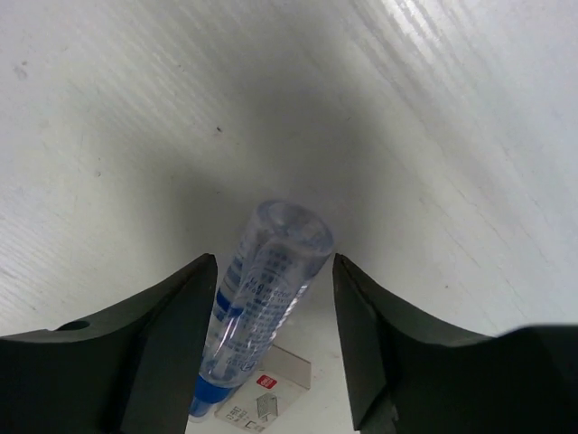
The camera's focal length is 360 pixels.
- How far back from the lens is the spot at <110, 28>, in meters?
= 0.112
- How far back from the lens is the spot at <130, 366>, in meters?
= 0.070
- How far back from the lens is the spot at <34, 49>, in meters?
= 0.117
